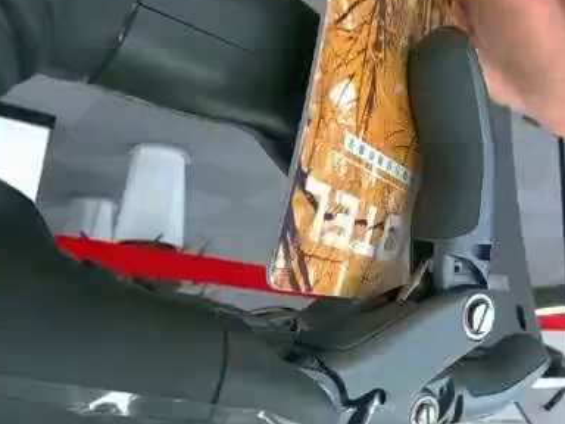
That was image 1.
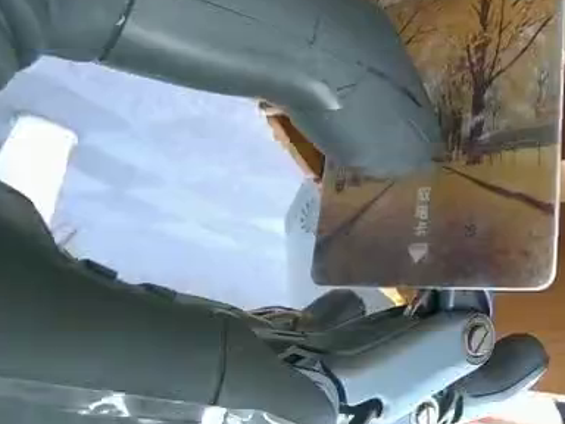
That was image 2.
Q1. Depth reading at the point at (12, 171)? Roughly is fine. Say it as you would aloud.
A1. two hundred seventy-seven centimetres

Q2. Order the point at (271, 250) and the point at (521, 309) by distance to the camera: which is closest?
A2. the point at (521, 309)

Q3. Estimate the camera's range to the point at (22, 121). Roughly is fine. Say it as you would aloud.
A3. two hundred eighty centimetres

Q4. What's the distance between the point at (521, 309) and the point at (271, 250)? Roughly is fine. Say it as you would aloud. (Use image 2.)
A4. three hundred fifty-seven centimetres

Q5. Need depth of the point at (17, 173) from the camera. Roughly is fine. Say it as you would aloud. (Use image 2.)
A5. two hundred seventy-seven centimetres

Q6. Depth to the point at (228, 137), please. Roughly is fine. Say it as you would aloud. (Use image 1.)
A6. two hundred seventy-two centimetres

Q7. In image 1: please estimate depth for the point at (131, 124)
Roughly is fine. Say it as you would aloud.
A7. two hundred sixty-six centimetres

